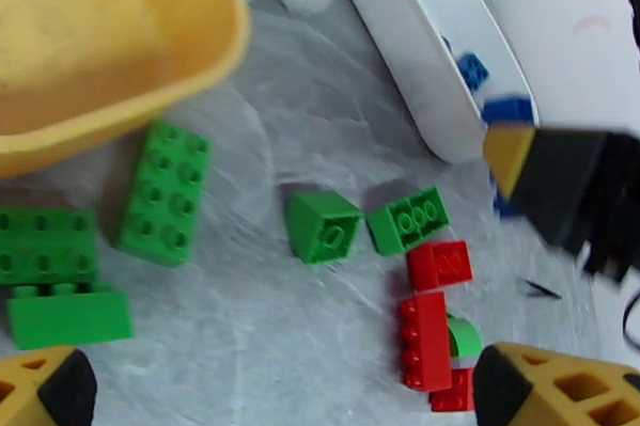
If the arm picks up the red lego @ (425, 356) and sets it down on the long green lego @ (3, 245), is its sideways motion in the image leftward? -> yes
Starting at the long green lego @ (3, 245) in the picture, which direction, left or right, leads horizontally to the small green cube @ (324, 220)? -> right
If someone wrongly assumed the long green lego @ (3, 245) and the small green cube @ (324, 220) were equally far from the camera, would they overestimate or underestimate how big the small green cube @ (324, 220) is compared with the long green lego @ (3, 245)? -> underestimate
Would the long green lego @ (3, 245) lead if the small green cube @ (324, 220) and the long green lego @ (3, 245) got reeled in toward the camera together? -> yes
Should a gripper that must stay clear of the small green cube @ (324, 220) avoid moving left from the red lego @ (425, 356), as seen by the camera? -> yes
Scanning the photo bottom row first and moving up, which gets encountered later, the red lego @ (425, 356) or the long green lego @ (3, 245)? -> the long green lego
